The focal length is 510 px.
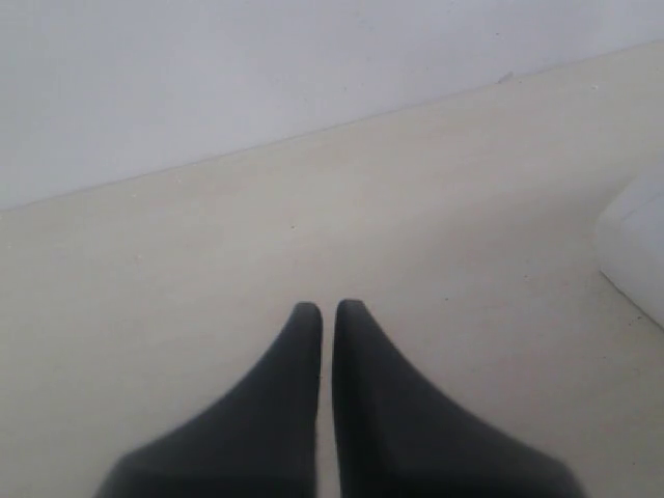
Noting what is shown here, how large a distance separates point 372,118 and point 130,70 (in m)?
0.315

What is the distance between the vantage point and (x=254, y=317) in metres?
0.411

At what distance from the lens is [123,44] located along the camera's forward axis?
23.32 inches

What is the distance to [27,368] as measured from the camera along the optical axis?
416mm

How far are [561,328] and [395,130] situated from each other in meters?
0.382

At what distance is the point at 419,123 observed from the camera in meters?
0.667

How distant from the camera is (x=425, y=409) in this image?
7.2 centimetres

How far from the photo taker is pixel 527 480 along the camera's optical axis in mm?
51

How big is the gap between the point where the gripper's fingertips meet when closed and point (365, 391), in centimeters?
4.4

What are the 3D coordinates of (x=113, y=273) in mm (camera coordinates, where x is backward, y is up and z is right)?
(-507, -47, -213)

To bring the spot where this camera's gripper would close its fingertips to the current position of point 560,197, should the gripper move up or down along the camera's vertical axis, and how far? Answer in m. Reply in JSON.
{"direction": "up", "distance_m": 0.057}

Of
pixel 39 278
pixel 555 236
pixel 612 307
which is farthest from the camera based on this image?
pixel 39 278

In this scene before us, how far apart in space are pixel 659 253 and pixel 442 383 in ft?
0.490

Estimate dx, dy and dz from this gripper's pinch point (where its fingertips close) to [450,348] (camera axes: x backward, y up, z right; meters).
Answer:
(-0.228, -0.051, 0.080)

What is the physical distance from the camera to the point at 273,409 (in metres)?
0.070

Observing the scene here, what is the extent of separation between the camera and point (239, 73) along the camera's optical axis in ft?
2.095

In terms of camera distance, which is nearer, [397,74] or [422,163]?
[422,163]

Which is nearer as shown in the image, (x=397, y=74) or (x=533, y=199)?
(x=533, y=199)

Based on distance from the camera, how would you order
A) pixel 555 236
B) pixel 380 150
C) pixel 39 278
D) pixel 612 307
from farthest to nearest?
pixel 380 150 → pixel 39 278 → pixel 555 236 → pixel 612 307

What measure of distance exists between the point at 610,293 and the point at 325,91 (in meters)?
0.439

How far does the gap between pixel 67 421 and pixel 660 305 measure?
0.397m

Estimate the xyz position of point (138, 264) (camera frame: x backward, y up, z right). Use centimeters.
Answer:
(-51.2, -3.8, -19.1)

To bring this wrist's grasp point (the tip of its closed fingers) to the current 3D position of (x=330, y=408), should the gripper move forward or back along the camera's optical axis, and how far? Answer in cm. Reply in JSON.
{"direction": "forward", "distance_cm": 21.1}

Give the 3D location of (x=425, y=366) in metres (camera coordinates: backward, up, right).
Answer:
(-0.338, -0.093, 0.064)

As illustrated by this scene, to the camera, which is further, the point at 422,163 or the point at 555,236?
the point at 422,163

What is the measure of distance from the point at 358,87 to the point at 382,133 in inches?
2.93

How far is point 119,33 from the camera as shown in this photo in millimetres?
585
